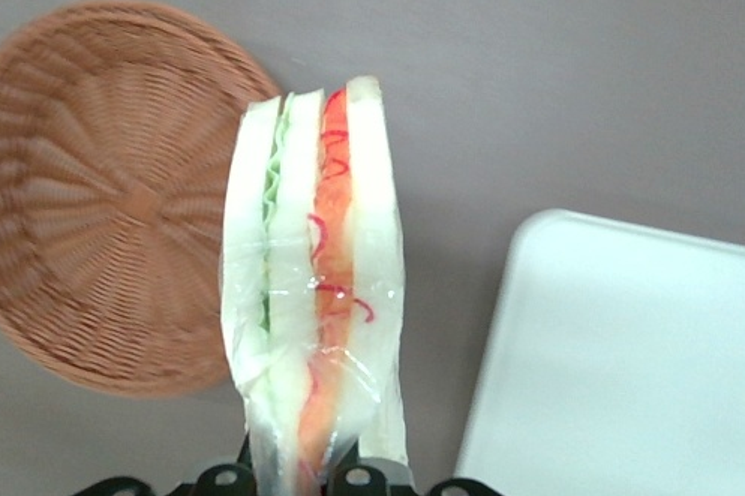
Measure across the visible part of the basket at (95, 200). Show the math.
True size ≈ 28.6 cm
Edges: (66, 377), (133, 1)
Size in the image = √((133 - 66)² + (377 - 1)²) = 382 px
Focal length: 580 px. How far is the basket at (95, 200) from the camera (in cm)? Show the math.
Depth = focal length · true size / size in the image = 580 · 28.6 / 382 = 43.4 cm
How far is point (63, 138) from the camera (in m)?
0.466
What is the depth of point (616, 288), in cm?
44.2
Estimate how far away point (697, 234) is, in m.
0.430
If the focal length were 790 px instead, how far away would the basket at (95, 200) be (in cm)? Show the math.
Depth = focal length · true size / size in the image = 790 · 28.6 / 382 = 59.1 cm
